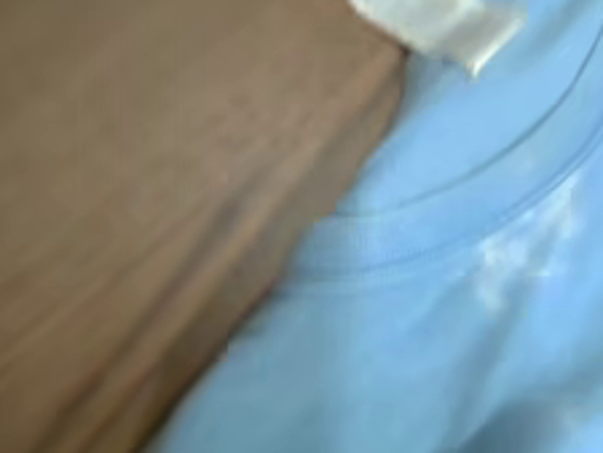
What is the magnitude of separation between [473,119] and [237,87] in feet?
0.23

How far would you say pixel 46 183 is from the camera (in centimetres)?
25.2

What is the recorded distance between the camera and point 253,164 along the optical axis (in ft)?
0.83

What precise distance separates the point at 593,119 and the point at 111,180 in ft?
0.47

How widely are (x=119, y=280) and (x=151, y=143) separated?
0.04 metres

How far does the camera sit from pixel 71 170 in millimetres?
253

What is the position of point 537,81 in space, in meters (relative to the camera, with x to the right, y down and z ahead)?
(0.071, -0.044, 0.255)

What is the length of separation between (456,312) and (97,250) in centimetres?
10.2

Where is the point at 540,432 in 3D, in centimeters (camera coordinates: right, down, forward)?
(6.8, 5.9, 24.7)

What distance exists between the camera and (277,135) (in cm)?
25.6

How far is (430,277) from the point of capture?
0.812 ft

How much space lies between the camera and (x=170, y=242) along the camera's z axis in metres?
0.25

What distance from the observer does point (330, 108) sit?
257 millimetres

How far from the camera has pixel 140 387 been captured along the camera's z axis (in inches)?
9.75

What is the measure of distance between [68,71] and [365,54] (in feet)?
0.28

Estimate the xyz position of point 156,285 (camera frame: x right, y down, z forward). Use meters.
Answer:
(-0.039, 0.016, 0.250)

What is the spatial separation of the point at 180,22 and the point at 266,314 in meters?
0.09

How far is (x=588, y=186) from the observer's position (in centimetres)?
25.5
